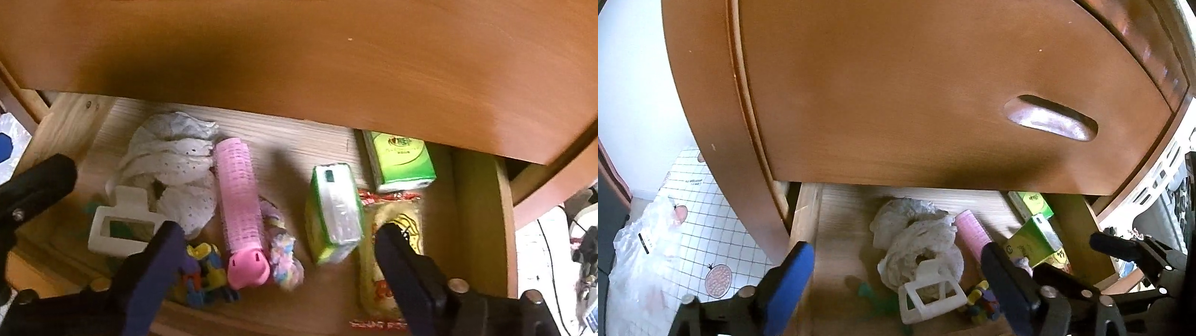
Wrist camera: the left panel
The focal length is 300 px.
the pink hair roller at <240, 205> width (centimetres)	2.6
the pink hair roller at <240, 205> distance from viewpoint (centimetres)	18.3
